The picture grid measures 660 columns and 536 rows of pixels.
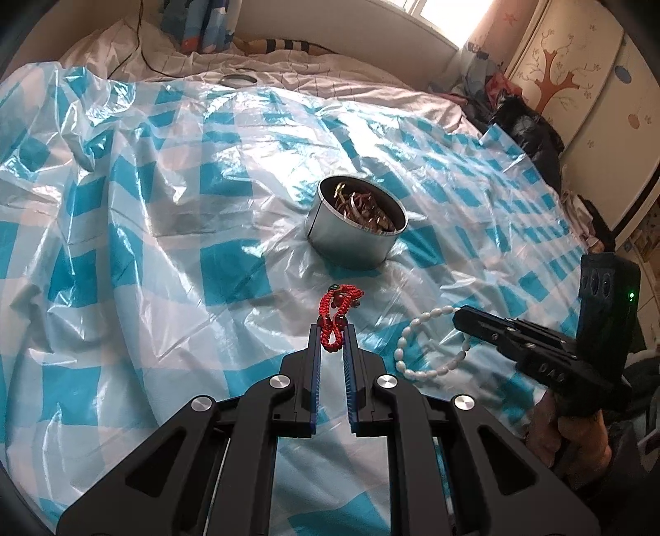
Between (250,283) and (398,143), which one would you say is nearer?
(250,283)

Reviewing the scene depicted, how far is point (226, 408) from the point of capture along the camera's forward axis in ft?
0.226

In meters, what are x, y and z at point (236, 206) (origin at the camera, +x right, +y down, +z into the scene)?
(-0.088, -0.060, 0.231)

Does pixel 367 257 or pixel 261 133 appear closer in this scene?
pixel 367 257

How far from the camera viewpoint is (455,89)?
1.004 m

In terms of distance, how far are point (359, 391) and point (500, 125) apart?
45.23 inches

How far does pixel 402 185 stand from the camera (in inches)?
13.56

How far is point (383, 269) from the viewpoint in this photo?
0.254m

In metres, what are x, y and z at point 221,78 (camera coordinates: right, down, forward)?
(-0.279, -0.502, 0.487)

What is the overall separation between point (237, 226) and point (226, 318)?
0.285ft

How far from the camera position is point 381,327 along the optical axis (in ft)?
0.690

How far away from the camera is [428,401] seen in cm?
7.1

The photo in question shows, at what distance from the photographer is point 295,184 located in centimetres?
29.1

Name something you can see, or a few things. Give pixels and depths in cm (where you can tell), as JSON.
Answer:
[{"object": "tin", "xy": [357, 235], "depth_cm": 22.2}, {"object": "red cord", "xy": [335, 313]}, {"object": "blue-checked sheet", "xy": [144, 206], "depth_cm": 18.8}]

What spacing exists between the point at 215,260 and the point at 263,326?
0.069 m

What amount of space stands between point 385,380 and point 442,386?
0.491 ft

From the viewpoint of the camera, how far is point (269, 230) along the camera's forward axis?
0.762 ft

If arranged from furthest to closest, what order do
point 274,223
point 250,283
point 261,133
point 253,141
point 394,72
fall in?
1. point 394,72
2. point 261,133
3. point 253,141
4. point 274,223
5. point 250,283
